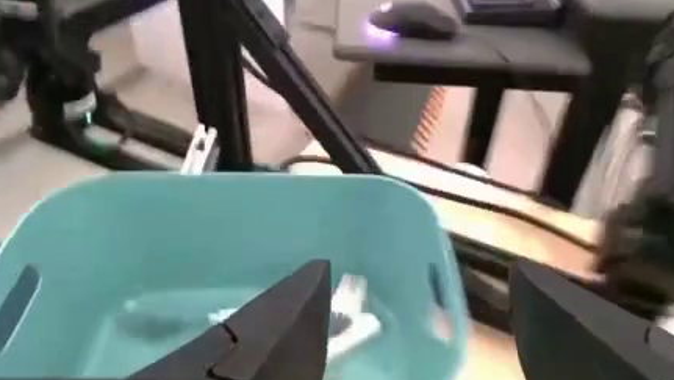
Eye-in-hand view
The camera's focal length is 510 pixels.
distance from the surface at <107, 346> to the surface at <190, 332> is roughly 6.0 centimeters
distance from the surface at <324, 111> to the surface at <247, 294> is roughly 15.8 centimeters
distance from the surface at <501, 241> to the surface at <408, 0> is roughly 51.9 centimeters
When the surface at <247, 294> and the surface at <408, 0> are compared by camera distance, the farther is the surface at <408, 0>.
